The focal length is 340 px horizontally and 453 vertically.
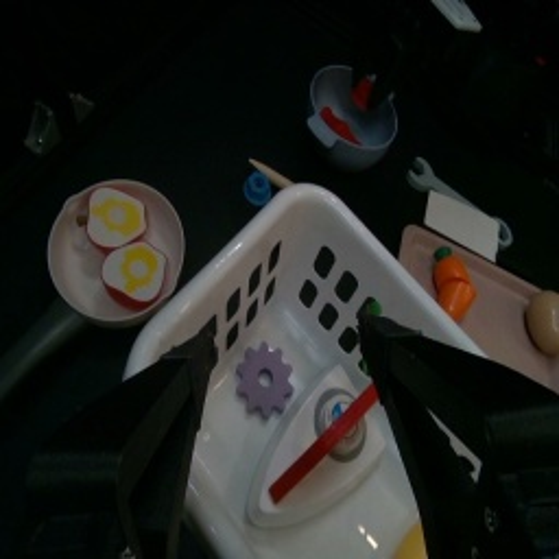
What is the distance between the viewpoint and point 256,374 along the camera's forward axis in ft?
0.988

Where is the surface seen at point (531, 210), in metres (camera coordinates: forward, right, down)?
(0.482, 0.357, -0.076)

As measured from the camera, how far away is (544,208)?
1.610 ft

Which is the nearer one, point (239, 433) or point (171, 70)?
point (239, 433)

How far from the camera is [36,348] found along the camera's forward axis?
10.79 inches

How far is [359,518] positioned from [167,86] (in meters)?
0.429

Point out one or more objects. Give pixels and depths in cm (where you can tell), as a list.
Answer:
- plate (62,245)
- purple gear (267,378): 30.6 cm
- white basket (263,263)

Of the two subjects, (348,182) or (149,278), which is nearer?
(149,278)

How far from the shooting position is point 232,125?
1.433ft

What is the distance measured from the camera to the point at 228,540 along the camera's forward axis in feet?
0.590

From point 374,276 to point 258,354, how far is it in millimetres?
117

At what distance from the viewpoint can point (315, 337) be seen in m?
0.321

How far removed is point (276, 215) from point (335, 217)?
46 mm

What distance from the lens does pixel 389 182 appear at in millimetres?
445

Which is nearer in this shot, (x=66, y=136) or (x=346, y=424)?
(x=346, y=424)

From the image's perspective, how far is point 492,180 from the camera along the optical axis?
490 millimetres

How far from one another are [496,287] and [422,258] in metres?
0.097

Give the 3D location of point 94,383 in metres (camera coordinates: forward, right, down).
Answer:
(0.286, -0.156, 0.064)
